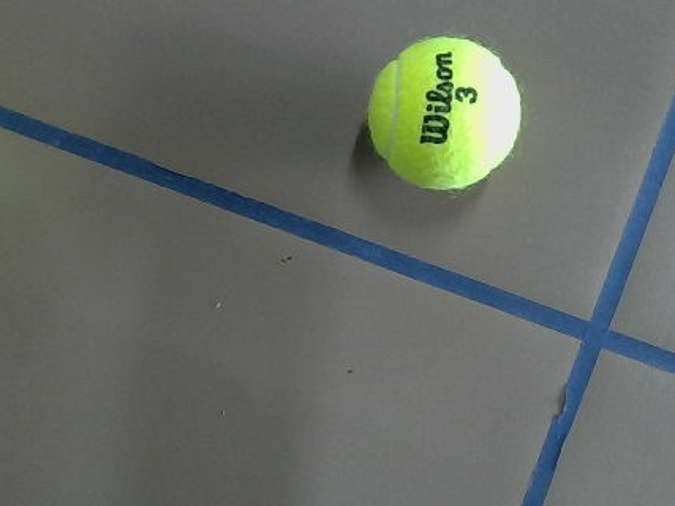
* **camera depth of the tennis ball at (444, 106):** 12 inches
